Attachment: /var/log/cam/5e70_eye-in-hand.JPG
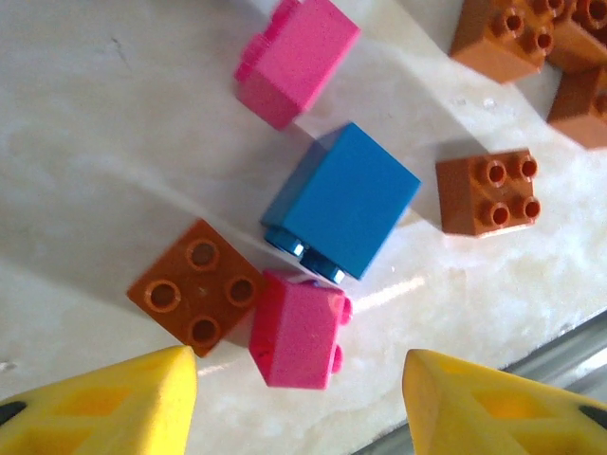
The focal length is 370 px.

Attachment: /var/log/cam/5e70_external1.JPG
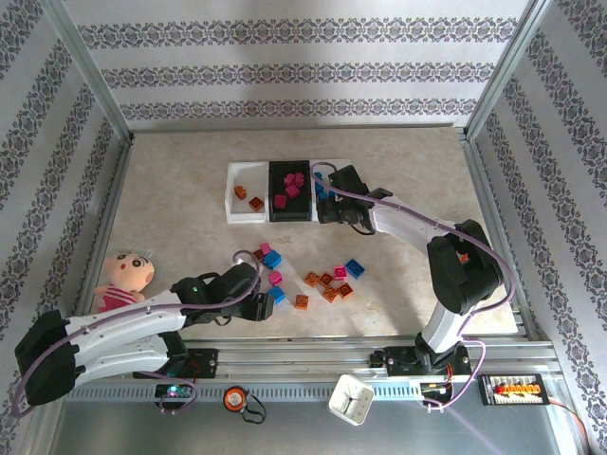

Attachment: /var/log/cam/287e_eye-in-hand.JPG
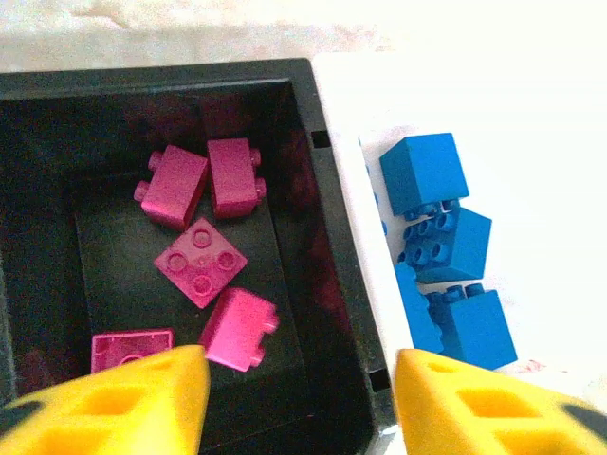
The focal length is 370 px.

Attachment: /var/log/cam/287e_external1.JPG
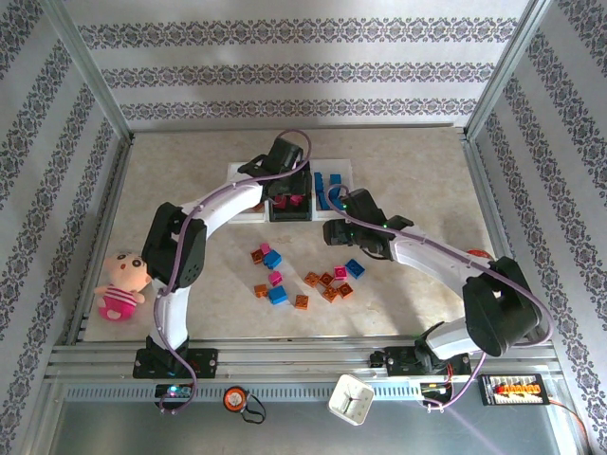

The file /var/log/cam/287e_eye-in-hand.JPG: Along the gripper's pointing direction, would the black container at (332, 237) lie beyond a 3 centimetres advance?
Yes.
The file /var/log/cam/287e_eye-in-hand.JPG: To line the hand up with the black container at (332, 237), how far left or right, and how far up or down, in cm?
Right by 1.1 centimetres / up by 1.1 centimetres.
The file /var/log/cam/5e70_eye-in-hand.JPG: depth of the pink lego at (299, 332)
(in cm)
11.2 centimetres.
